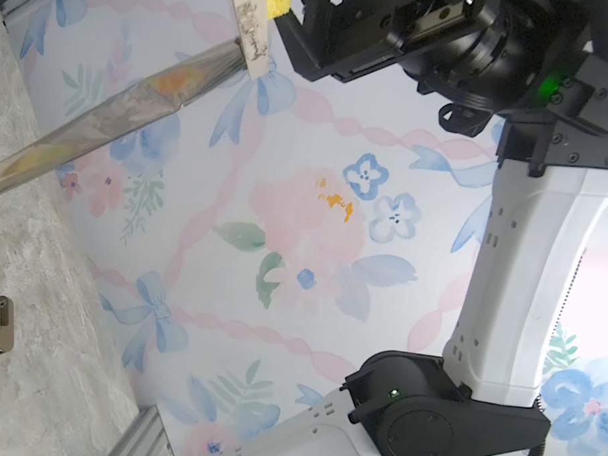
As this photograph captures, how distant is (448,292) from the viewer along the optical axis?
0.771 meters

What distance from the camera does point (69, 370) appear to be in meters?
0.522

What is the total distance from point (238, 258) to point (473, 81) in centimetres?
48.2

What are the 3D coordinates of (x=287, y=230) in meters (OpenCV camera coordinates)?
(-0.032, 0.006, 0.766)

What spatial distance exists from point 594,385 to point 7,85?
3.121 feet

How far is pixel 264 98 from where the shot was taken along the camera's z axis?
0.764m

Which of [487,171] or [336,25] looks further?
[487,171]

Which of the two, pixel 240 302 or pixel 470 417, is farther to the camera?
pixel 240 302

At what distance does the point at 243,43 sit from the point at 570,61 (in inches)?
8.48

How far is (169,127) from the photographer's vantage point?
762 millimetres

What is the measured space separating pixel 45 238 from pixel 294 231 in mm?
391

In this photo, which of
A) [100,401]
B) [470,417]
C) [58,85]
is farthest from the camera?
[58,85]

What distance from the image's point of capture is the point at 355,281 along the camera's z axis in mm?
768

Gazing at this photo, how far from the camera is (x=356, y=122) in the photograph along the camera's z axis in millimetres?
767

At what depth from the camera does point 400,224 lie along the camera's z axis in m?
0.768

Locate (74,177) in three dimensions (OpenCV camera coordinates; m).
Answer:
(-0.412, -0.092, 0.760)

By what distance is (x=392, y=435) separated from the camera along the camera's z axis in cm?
41.2

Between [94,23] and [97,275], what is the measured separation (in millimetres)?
412

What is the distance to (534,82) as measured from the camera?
1.229 ft

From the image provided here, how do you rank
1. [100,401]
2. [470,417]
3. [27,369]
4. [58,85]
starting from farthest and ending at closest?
1. [58,85]
2. [100,401]
3. [27,369]
4. [470,417]

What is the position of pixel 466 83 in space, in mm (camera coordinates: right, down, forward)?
(96, -85, 354)

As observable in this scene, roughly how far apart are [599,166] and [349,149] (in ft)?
1.347

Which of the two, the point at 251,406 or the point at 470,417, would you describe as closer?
the point at 470,417
